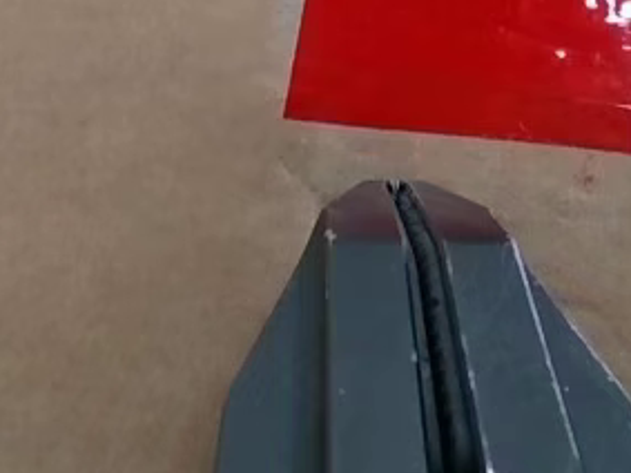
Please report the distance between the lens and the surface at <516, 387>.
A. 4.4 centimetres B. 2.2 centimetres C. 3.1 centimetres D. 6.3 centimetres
D
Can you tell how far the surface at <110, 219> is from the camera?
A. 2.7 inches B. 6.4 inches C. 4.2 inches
C
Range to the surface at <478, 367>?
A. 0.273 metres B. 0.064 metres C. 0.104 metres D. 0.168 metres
B
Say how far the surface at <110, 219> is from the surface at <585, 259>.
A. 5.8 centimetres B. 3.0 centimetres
A
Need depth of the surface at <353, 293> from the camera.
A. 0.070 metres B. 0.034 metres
A
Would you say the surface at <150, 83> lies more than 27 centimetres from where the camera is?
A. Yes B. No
B
